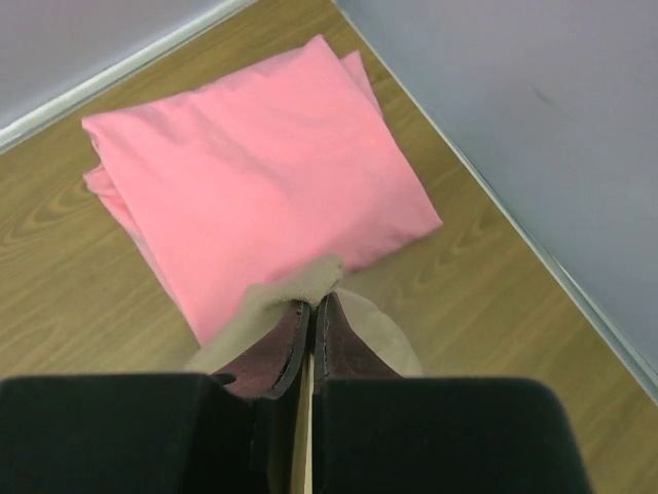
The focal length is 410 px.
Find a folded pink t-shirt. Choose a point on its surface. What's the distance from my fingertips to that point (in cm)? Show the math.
Where the fingertips would meet: at (316, 302), depth ≈ 14.9 cm
Folded pink t-shirt: at (257, 175), depth ≈ 32.6 cm
Forward = object depth − fingertip depth = 32.6 − 14.9 = 17.7 cm
Right of the fingertips ≈ -5.4 cm
Down from the fingertips ≈ -7.9 cm
Distance = √(forward² + right² + down²) = √(17.7² + (-5.4)² + (-7.9)²) = 20.1 cm
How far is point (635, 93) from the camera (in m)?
0.263
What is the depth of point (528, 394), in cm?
3.3
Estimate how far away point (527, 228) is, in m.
0.413
